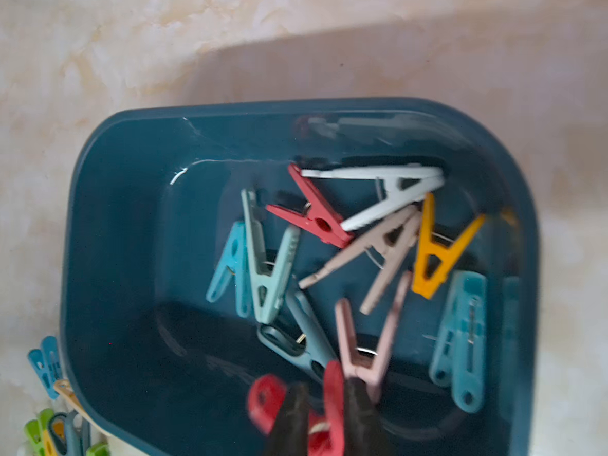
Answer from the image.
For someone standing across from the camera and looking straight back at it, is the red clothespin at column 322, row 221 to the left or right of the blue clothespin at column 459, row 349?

Right

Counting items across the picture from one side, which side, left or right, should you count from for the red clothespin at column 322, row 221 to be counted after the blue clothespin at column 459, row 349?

Right

